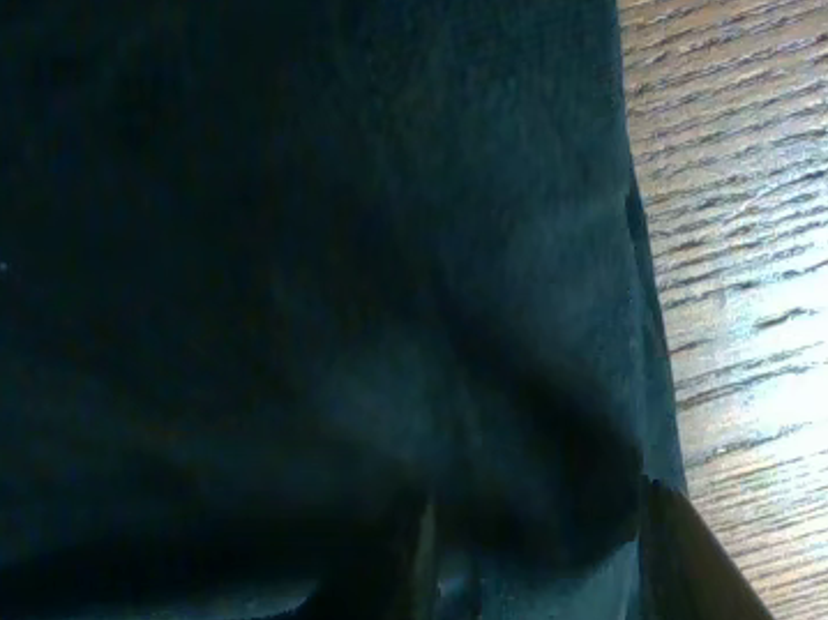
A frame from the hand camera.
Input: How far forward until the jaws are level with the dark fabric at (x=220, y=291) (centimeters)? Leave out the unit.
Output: 1.1
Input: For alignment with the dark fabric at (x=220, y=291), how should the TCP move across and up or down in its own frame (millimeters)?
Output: left by 36, up by 28
